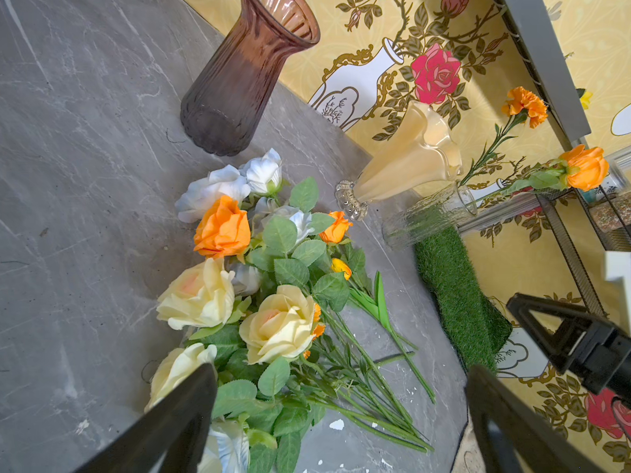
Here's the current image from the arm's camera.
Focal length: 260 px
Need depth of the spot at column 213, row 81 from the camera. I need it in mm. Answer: Around 339 millimeters
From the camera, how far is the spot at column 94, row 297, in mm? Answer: Around 279 millimeters
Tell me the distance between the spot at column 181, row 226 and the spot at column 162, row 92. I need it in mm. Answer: Around 199 millimeters
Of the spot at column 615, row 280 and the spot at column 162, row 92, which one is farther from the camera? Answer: The spot at column 162, row 92
